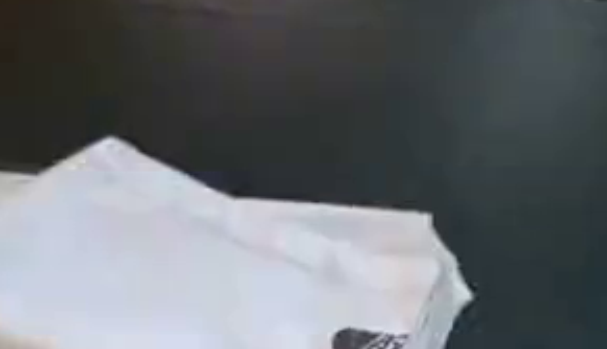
<question>The spot at pixel column 61, row 122 or the spot at pixel column 268, row 233, farther from camera?
A) the spot at pixel column 268, row 233
B) the spot at pixel column 61, row 122</question>
<answer>B)</answer>
<question>Compared to the spot at pixel column 174, row 90, how much farther from the lens is the spot at pixel column 418, row 5?
A) 9.9 centimeters
B) 6.8 centimeters</question>
<answer>A)</answer>
<question>camera to the spot at pixel column 570, row 316 distance pls
A) 128.4 centimeters
B) 29.7 centimeters
C) 61.8 centimeters</question>
<answer>B)</answer>
<question>The spot at pixel column 74, row 228 is how far from the camera?
A) 10.3 centimeters
B) 30.5 centimeters
C) 17.7 centimeters</question>
<answer>B)</answer>
<question>Can you tell how far the spot at pixel column 153, row 253 is from the camera?
A) 44.9 centimeters
B) 29.5 centimeters</question>
<answer>B)</answer>
<question>How far is it from the spot at pixel column 418, row 5 over to the spot at pixel column 61, row 122?
A) 27.4 centimeters
B) 41.1 centimeters</question>
<answer>A)</answer>
